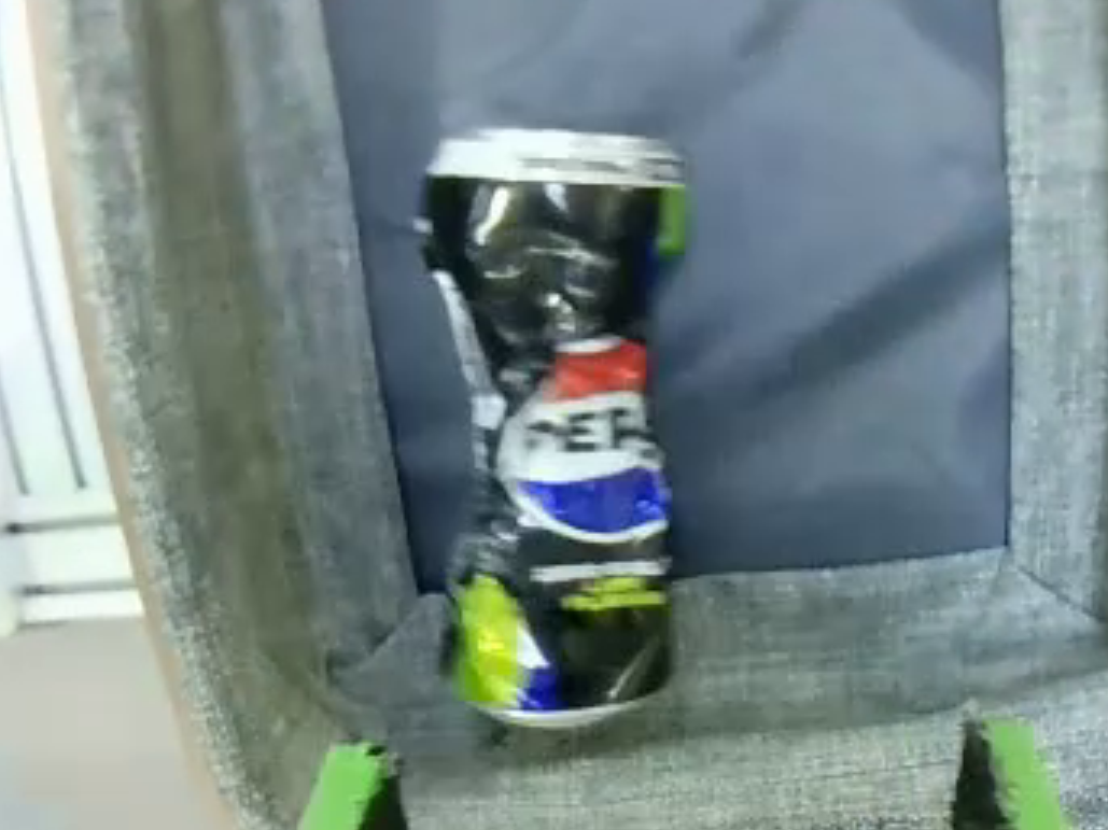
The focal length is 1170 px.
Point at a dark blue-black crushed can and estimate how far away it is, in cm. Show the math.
Location: (554, 431)
Endpoints: (535, 724), (557, 130)
Size in pixels = sqrt((557 - 535)^2 + (724 - 130)^2) = 594 px
Physical size: about 13.4 cm
Distance from the camera = focal length * physical size / size in pixels = 1170 * 13.4 / 594 = 26.4 cm
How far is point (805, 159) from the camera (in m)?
0.271
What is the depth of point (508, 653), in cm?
26.5
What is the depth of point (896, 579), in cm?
30.5
